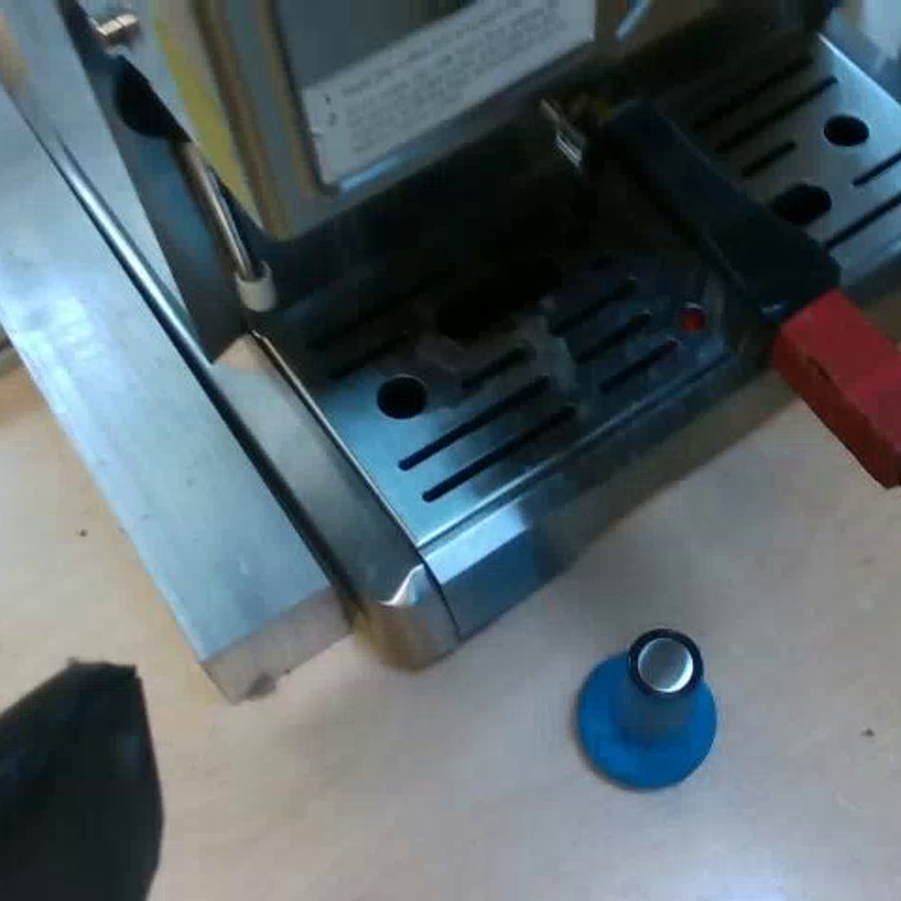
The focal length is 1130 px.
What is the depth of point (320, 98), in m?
0.21
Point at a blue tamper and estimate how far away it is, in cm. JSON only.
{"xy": [646, 704], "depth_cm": 36.4}
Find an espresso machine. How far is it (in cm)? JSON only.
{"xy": [318, 276], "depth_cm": 43.6}
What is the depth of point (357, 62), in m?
0.21
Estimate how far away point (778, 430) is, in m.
0.48
